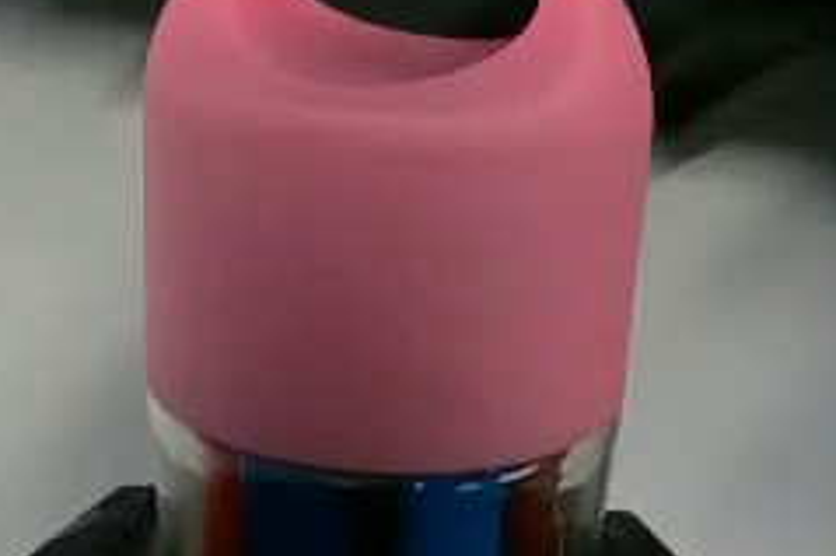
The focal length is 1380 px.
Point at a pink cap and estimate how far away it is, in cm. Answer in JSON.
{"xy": [393, 215], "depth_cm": 10.6}
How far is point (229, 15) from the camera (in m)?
0.113
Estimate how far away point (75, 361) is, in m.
0.361
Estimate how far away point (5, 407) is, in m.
0.349
